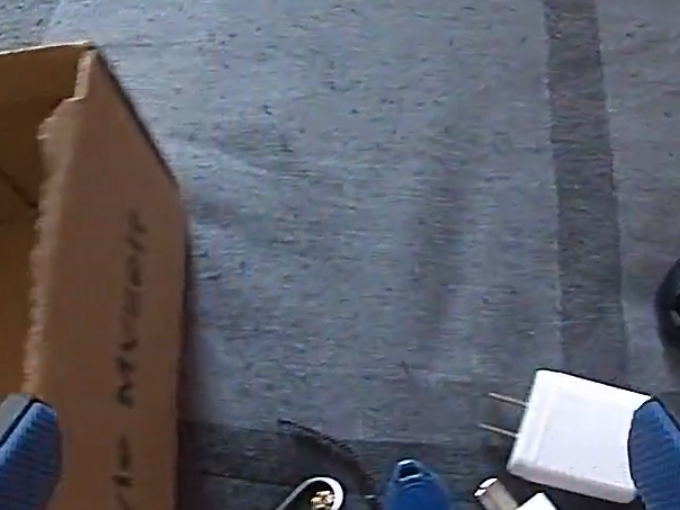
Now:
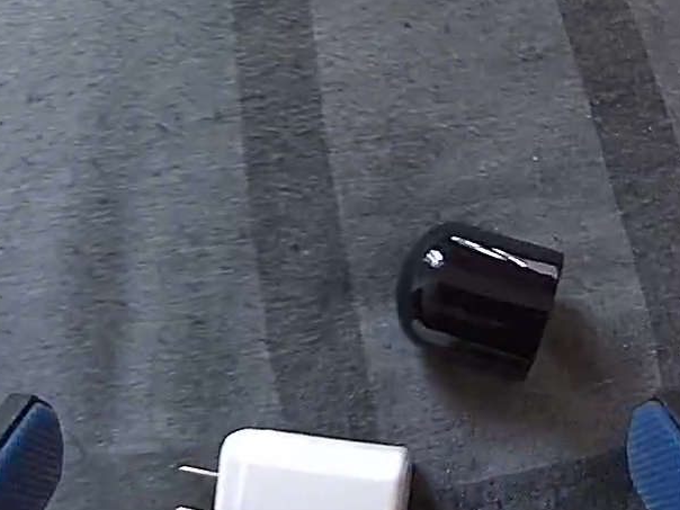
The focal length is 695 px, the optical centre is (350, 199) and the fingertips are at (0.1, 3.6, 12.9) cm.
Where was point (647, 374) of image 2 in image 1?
out of view
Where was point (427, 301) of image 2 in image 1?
out of view
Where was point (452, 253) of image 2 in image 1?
out of view
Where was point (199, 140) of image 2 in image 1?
[523, 162]
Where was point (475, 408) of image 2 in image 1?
out of view
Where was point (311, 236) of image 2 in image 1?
[599, 246]
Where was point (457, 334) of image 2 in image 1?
out of view
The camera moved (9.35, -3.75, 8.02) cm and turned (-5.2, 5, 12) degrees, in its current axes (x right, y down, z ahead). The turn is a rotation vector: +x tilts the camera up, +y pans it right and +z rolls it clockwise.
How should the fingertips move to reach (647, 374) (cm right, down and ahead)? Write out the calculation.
In image 1: out of view, so can't triangulate
Estimated depth ≈ 19.3 cm
Right of the camera ≈ 9.1 cm
Down from the camera ≈ 5.3 cm
Offset = (right, down, depth) − fingertips = (9.1, 5.3, 19.3) − (0.1, 3.6, 12.9) = (9.0, 1.7, 6.4) cm
Would the fingertips close on that exact spot? no
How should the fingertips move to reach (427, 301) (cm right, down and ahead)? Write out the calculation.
In image 1: out of view, so can't triangulate
Estimated depth ≈ 18.2 cm
Right of the camera = (x − centre x) × depth ÷ focal length = (427 − 350) × 18.2 ÷ 695 = 2.0 cm
Down from the camera = (y − centre y) × depth ÷ focal length = (301 − 199) × 18.2 ÷ 695 = 2.7 cm
Offset = (right, down, depth) − fingertips = (2.0, 2.7, 18.2) − (0.1, 3.6, 12.9) = (1.9, -0.9, 5.3) cm
Would the fingertips close on that exact spot? no
